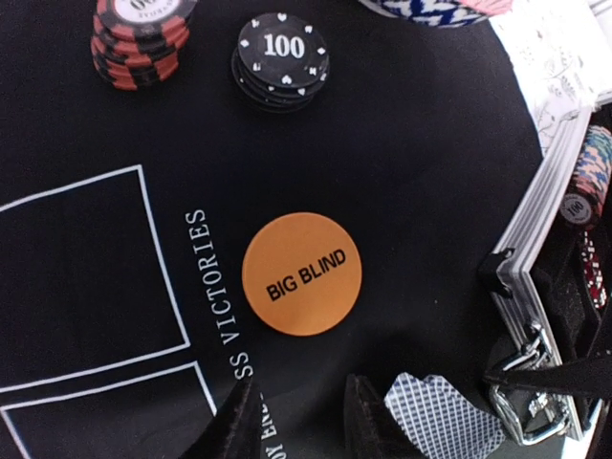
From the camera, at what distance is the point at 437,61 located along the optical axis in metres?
0.166

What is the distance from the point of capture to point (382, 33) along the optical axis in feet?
0.508

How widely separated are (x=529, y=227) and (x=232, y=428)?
175 mm

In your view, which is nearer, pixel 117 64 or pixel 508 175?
pixel 117 64

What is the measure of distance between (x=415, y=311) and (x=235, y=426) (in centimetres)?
10.5

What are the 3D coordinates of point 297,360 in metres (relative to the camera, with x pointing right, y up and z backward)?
(-0.002, -0.055, -0.124)

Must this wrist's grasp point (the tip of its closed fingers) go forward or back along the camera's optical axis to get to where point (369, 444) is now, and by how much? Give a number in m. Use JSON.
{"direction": "back", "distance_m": 0.034}

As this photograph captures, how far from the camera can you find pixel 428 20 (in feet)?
0.412

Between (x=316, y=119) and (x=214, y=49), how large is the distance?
0.181 feet

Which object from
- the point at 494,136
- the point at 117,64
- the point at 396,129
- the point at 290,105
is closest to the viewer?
the point at 117,64

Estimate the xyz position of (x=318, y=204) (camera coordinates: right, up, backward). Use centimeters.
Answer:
(0.6, 0.9, -13.3)

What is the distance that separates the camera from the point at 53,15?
99mm

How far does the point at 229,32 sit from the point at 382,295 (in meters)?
0.136

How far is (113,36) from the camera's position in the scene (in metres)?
0.091

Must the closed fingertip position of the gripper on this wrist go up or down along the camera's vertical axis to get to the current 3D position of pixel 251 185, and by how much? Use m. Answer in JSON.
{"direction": "up", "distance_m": 0.068}

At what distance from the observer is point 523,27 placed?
21.9 cm

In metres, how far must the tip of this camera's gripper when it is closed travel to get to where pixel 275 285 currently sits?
0.042

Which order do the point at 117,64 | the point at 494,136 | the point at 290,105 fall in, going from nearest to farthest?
the point at 117,64 → the point at 290,105 → the point at 494,136

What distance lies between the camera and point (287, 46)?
0.384 feet

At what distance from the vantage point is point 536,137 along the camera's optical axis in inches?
7.71

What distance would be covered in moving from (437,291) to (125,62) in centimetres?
16.9

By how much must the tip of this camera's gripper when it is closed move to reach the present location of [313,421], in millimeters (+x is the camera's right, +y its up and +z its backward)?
(4, -33, -30)

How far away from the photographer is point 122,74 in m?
0.103

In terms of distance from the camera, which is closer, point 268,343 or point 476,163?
point 268,343

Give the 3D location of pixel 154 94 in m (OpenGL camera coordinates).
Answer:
(-0.060, 0.053, -0.114)

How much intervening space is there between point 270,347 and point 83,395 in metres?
0.079

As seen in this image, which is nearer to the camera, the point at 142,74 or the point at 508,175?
the point at 142,74
